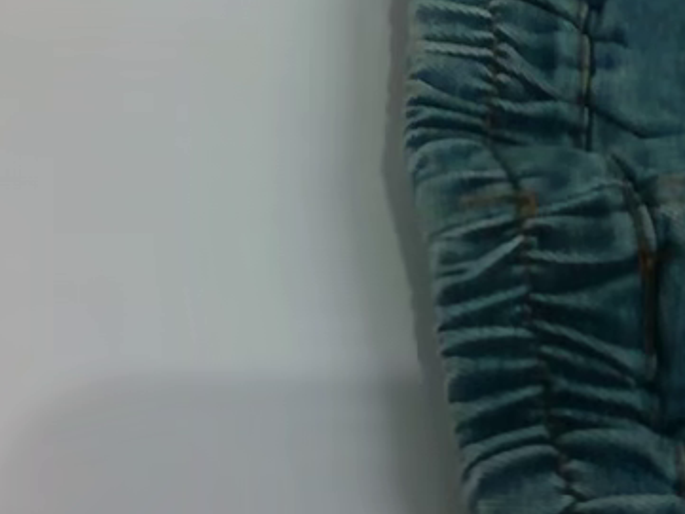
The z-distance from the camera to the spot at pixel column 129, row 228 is 23.5 centimetres.
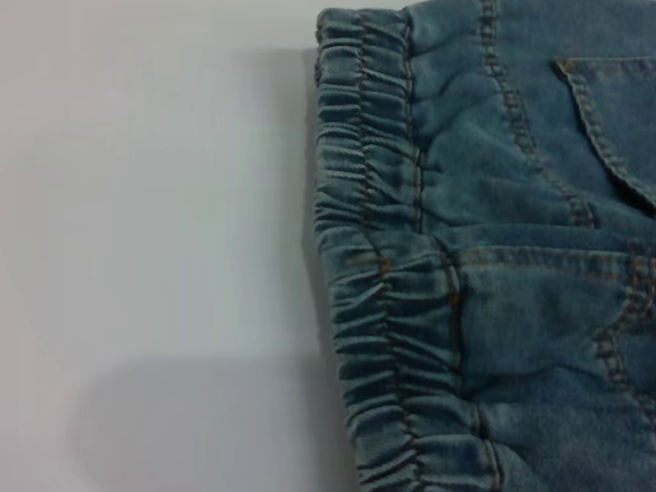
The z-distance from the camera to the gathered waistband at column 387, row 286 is 23.0 centimetres.
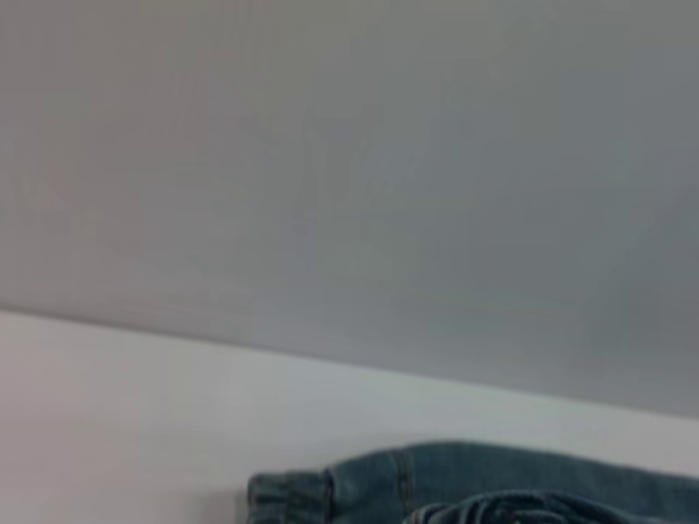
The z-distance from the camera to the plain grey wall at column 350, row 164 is 35.9 centimetres.
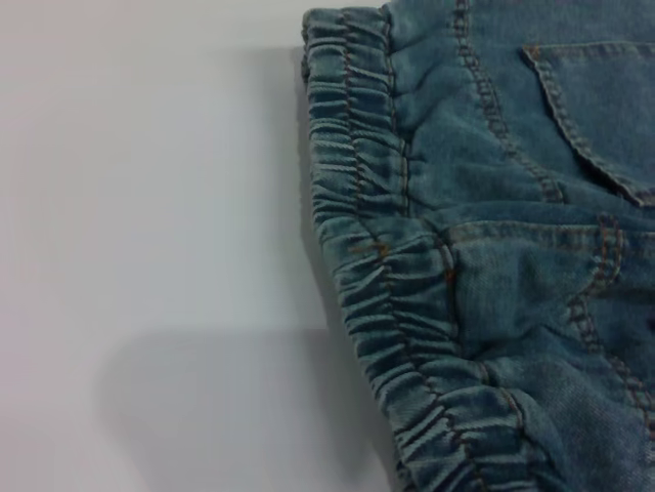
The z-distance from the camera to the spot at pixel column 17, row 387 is 20.7 centimetres.
